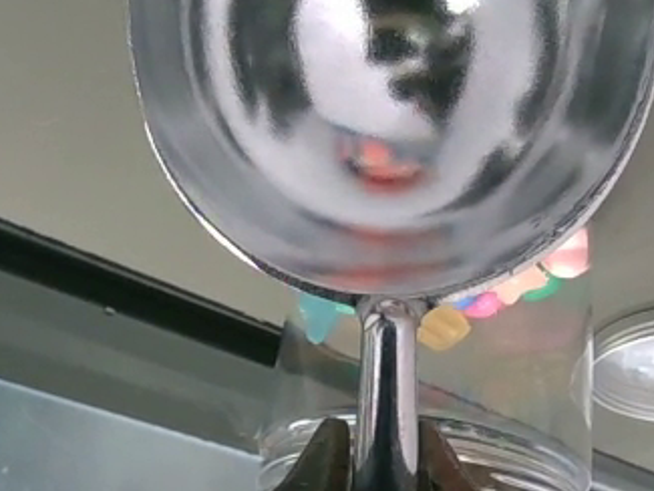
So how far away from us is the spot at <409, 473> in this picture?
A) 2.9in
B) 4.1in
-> B)
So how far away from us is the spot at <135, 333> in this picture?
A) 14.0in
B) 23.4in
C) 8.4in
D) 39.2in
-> A)
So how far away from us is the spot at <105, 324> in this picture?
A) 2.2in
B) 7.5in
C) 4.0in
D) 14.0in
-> D)
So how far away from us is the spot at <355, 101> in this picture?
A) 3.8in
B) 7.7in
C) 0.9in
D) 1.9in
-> A)
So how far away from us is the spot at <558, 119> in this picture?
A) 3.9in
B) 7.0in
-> A)
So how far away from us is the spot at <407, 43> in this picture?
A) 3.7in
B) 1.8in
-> A)
